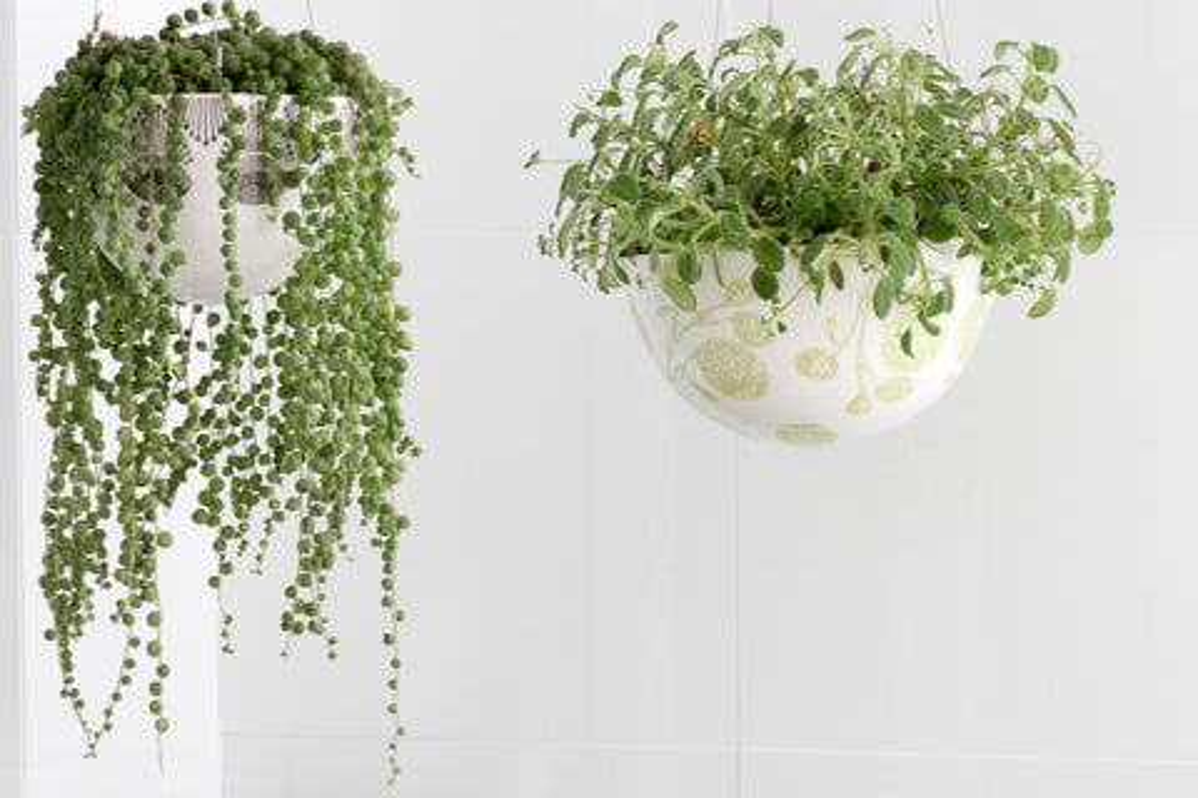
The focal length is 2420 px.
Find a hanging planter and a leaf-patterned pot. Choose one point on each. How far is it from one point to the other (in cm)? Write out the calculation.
Hanging planter: at (824, 220), depth ≈ 143.1 cm
Leaf-patterned pot: at (812, 350), depth ≈ 143.7 cm
Gap in the image plane ≈ 7.7 cm
Depth gap = 143.7 − 143.1 = 0.6 cm
Distance = √(gap in the image plane² + depth gap²) = √(7.7² + 0.6²) = 7.7 cm
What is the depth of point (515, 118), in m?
1.787
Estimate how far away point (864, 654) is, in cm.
175.1
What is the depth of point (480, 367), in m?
1.804
